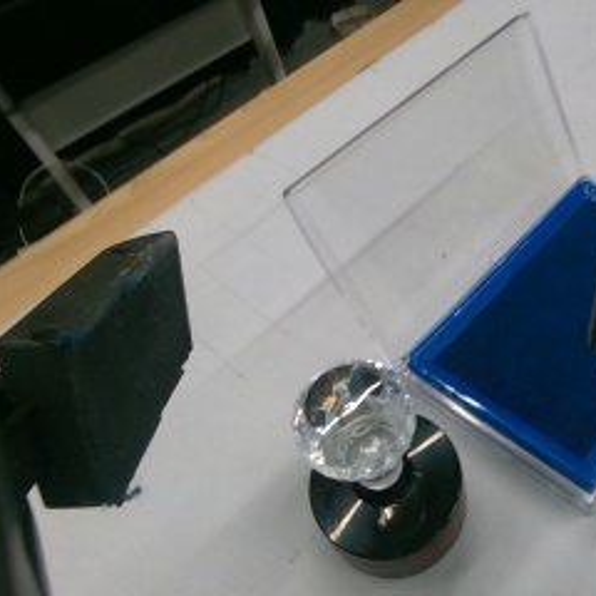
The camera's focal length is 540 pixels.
What gripper opening do I need for the faceted crystal knob at (353,415)?
A) 32 millimeters
B) 49 millimeters
Answer:
A)
How far does the camera sit from the faceted crystal knob at (353,415)?
A) 142 millimeters
B) 86 millimeters
Answer:
A)
